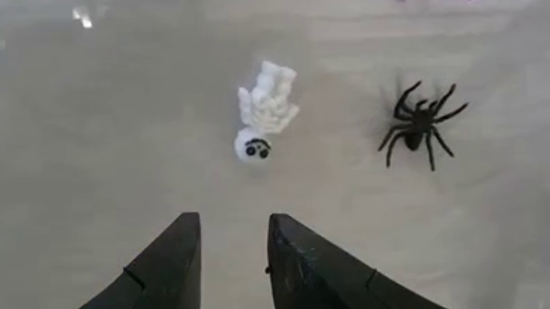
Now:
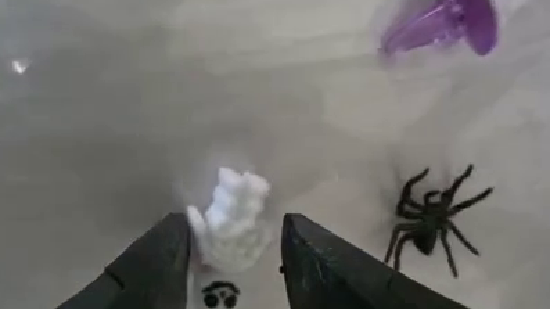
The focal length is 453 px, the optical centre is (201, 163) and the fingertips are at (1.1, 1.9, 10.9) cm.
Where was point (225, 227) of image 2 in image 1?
[264, 100]
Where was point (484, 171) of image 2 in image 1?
[463, 90]
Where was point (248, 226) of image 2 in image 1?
[280, 102]
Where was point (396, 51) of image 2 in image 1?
out of view
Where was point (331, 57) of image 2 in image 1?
out of view
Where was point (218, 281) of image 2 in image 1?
[256, 138]
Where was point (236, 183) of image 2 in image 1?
[273, 71]
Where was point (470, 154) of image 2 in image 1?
[455, 76]
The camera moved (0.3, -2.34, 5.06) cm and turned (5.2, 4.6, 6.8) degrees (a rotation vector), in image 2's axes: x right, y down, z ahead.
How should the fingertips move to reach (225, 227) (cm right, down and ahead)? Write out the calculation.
In image 1: (264, 100)
Lens distortion: small
With the camera's turn undone = (264, 100) rotated by (-5.2, -4.6, -6.8) degrees = (222, 137)
Shift in y = 137 - 227 = -90 px
Pixels from centre = 137 - 163 = -26 px
Depth = (focal length * move down - pixels from centre * move ahead) / shift = (453 * (-2.34) - (-26) * 5.06) / (-90) = (-1060.02 - (-131.56)) / (-90) = -928.46 / (-90) = 10.3 cm
Right of the camera = (x - centre x) * depth / focal length = (225 - 201) * 10.3 / 453 = 0.5 cm
Down from the camera = (y - centre y) * depth / focal length = (227 - 163) * 10.3 / 453 = 1.5 cm
From the fingertips = (right, down, depth) - fingertips = (0.5, 1.5, 10.3) - (1.1, 1.9, 10.9) = (-0.6, -0.4, -0.6) cm
If I closed now, would that point be between the fingertips? yes
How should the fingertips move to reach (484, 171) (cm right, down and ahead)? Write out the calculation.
In image 1: (463, 90)
Lens distortion: small
With the camera's turn undone = (463, 90) rotated by (-5.2, -4.6, -6.8) degrees = (406, 107)
Shift in x = 406 - 484 = -78 px
Pixels from centre = 406 - 201 = 205 px
Depth = (focal length * move right - pixels from centre * move ahead) / shift = (453 * 0.3 - 205 * 5.06) / (-78) = (135.9 - 1037.3) / (-78) = -901.4 / (-78) = 11.6 cm
Right of the camera = (x - centre x) * depth / focal length = (484 - 201) * 11.6 / 453 = 7.2 cm
Down from the camera = (y - centre y) * depth / focal length = (171 - 163) * 11.6 / 453 = 0.2 cm
From the fingertips = (right, down, depth) - fingertips = (7.2, 0.2, 11.6) - (1.1, 1.9, 10.9) = (6.1, -1.7, 0.7) cm
If I closed now, would that point be between the fingertips? no
